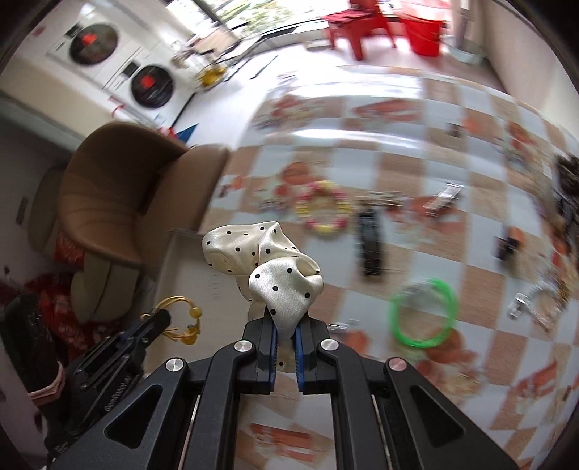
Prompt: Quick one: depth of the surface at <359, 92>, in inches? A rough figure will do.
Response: The distance between the lens and the surface at <359, 92> is 12 inches.

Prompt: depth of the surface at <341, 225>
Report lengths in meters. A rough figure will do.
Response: In this image, the depth of the surface at <341, 225> is roughly 0.27 meters.

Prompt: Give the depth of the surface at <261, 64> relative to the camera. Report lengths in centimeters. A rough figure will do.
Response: Seen from the camera, the surface at <261, 64> lies at a depth of 149 centimeters.

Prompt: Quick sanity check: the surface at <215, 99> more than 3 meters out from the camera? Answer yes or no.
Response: No

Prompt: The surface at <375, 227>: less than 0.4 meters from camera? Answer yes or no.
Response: Yes

